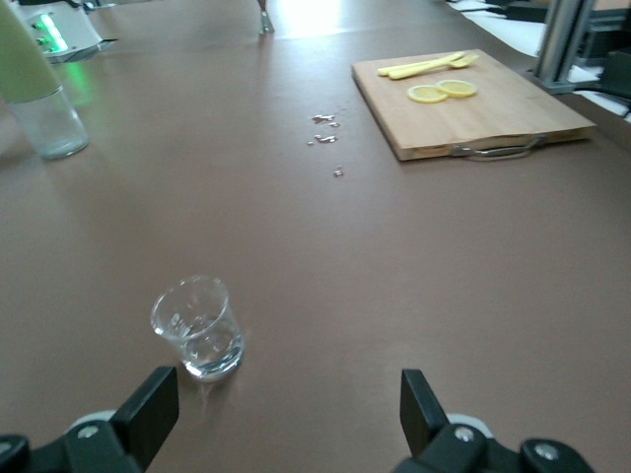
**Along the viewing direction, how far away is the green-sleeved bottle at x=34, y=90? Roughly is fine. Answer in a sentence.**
The z-distance from the camera to the green-sleeved bottle at x=34, y=90 is 48 cm.

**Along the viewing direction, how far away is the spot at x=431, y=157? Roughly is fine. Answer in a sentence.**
The z-distance from the camera to the spot at x=431, y=157 is 46 cm.

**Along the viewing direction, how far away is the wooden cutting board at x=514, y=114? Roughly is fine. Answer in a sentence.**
The z-distance from the camera to the wooden cutting board at x=514, y=114 is 48 cm.

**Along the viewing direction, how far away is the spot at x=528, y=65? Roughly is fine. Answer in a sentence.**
The z-distance from the camera to the spot at x=528, y=65 is 64 cm.

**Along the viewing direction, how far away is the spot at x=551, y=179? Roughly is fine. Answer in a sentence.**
The z-distance from the camera to the spot at x=551, y=179 is 40 cm.

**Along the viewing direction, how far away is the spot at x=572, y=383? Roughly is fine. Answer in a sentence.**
The z-distance from the camera to the spot at x=572, y=383 is 24 cm.

